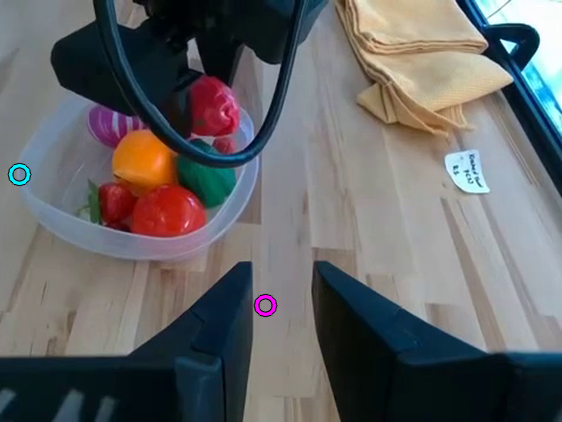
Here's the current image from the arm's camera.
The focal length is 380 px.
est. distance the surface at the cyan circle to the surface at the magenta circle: 22 cm
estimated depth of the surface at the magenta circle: 29 cm
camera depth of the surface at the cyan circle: 28 cm
